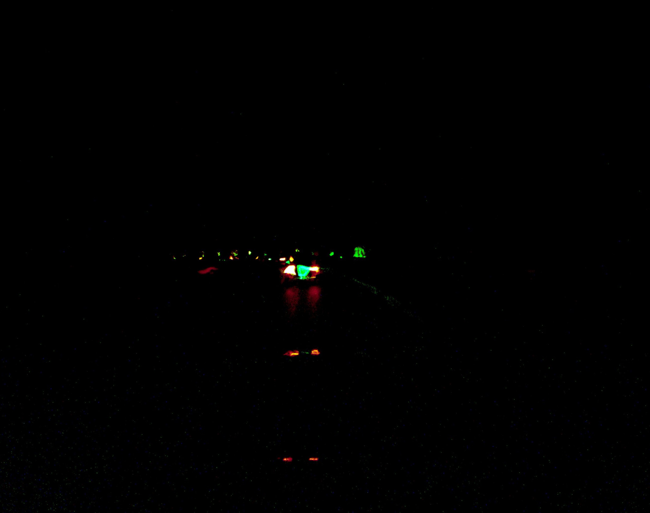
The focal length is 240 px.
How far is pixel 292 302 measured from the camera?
316 inches

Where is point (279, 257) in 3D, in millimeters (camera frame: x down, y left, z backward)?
(621, 11388, -55940)

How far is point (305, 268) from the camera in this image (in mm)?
12410

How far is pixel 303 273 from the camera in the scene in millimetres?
12325

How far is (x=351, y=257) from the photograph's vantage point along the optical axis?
28103mm

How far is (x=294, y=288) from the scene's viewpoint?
460 inches

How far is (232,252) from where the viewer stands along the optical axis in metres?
72.5

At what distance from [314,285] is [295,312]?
5362 millimetres

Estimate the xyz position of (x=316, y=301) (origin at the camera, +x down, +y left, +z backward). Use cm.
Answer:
(154, 45, -816)

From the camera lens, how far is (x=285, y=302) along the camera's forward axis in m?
8.19

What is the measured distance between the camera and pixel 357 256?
2815cm

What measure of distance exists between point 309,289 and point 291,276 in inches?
60.6

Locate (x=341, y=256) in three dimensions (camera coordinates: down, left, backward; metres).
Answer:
(0.20, -1.58, -31.05)

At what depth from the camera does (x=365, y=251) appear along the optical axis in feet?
92.6
